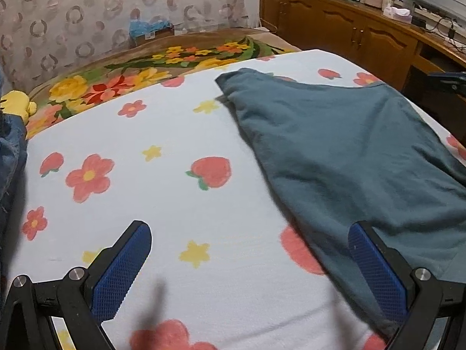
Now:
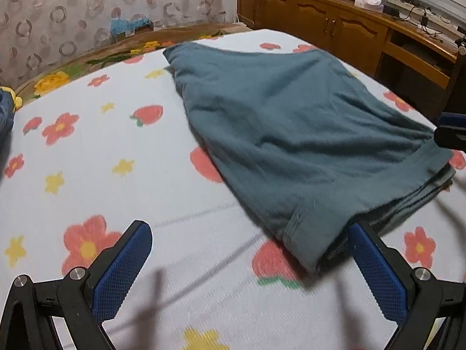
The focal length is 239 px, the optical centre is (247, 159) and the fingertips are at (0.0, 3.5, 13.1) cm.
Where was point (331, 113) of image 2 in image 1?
[420, 176]
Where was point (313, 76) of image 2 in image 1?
[388, 121]
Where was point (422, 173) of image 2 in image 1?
out of view
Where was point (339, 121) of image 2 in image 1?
[427, 190]
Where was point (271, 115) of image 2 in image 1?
[359, 177]
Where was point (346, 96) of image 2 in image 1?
[425, 152]
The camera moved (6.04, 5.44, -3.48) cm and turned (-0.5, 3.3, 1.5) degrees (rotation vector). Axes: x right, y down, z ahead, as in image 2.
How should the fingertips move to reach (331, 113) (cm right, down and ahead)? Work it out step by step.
Match in image 1: (420, 176)
Lens distortion: too large to triangulate
Estimated depth ≈ 20.7 cm
Right of the camera ≈ 7.7 cm
Down from the camera ≈ -4.3 cm
From the fingertips = (right, down, depth) - fingertips = (7.7, -4.3, 20.7) - (0.0, 3.5, 13.1) = (7.7, -7.8, 7.6) cm
Is that point where the fingertips would close? no
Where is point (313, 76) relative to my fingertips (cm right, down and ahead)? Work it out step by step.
Match in image 1: (388, 121)
Lens distortion: too large to triangulate
Estimated depth ≈ 26.1 cm
Right of the camera ≈ 7.8 cm
Down from the camera ≈ -9.8 cm
From the fingertips = (right, down, depth) - fingertips = (7.8, -9.8, 26.1) - (0.0, 3.5, 13.1) = (7.8, -13.3, 13.0) cm
Is that point where the fingertips would close? no
